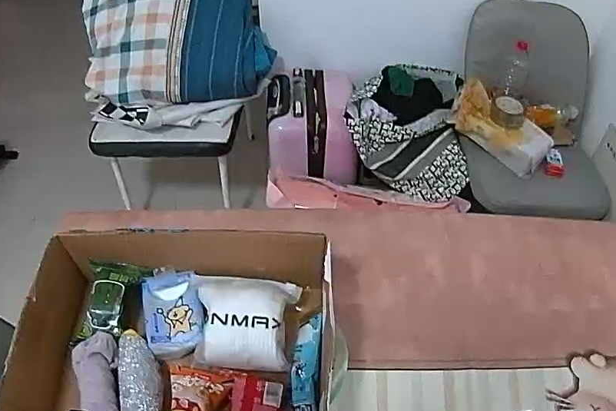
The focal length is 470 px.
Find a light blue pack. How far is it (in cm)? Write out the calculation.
Location: (167, 314)
Opposite edges: (171, 270), (174, 360)
Size in the image = √((174 − 171)² + (360 − 270)²) = 90 px
Physical size ≈ 11.0 cm
Distance = focal length × physical size / size in the image = 470 × 11.0 / 90 = 57.4 cm
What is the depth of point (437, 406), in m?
0.52
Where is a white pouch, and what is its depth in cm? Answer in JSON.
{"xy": [243, 323], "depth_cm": 50.5}
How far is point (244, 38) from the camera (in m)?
1.13
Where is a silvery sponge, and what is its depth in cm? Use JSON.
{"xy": [139, 384], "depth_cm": 48.7}
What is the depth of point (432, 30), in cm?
115.1
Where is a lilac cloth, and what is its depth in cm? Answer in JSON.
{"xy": [98, 380], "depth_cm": 48.2}
